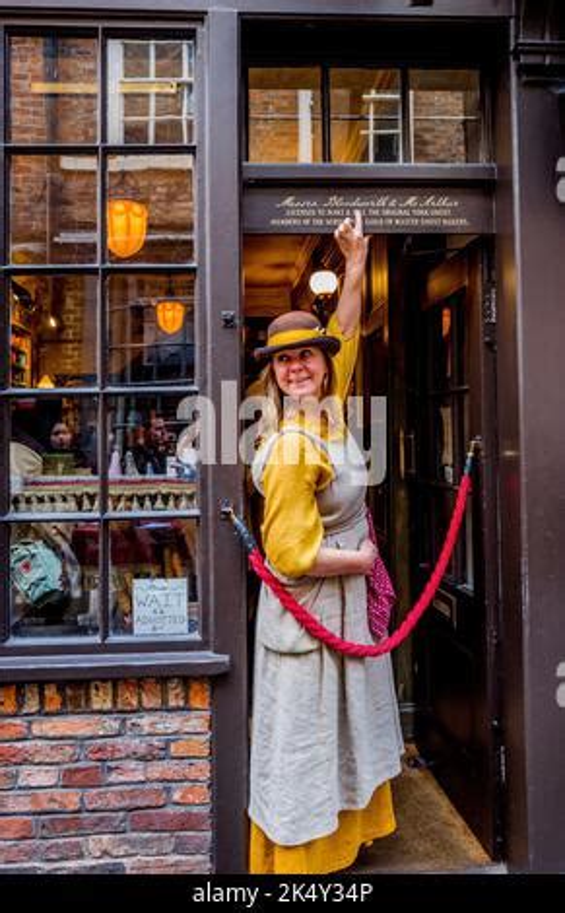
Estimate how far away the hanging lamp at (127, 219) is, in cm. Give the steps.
Opposite edges: (125, 188), (125, 260)
Actual span: about 29.1 cm
Span in pixels = 260 - 188 = 72 px
Focal length: about 770 px
Depth = focal length * actual span / span in pixels = 770 * 29.1 / 72 = 311.2 cm
